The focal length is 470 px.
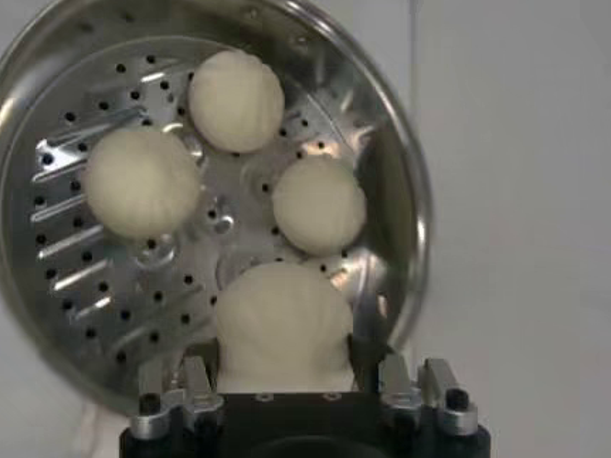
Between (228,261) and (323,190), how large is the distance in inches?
3.53

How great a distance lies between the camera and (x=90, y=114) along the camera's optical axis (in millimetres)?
318

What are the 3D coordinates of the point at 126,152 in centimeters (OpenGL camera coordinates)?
(-11.2, 4.8, -28.5)

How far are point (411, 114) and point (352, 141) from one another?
0.311 m

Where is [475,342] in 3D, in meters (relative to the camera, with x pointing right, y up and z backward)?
(0.182, -0.123, -0.518)

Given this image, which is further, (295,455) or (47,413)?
(47,413)

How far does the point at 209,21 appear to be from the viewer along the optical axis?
34.6cm

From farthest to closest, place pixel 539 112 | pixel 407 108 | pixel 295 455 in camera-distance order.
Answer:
1. pixel 407 108
2. pixel 539 112
3. pixel 295 455

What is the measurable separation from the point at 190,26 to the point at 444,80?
0.409 meters

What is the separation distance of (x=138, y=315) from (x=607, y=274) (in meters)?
0.408

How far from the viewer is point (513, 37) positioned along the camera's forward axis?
1.854 ft

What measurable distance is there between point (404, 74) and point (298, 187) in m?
0.402

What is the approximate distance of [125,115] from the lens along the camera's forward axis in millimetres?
331

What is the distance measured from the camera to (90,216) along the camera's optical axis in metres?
0.302

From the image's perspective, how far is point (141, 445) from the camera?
13.5 centimetres

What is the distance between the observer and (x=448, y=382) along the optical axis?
173 millimetres

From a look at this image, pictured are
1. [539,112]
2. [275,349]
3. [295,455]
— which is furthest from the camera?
[539,112]

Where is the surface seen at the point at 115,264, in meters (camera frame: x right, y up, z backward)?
(-0.128, -0.024, -0.304)

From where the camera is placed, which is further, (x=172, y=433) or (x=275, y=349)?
(x=275, y=349)

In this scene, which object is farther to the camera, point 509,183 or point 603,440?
point 509,183

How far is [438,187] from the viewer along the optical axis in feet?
2.027

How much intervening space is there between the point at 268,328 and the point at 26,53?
19.9cm

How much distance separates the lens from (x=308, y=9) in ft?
1.108
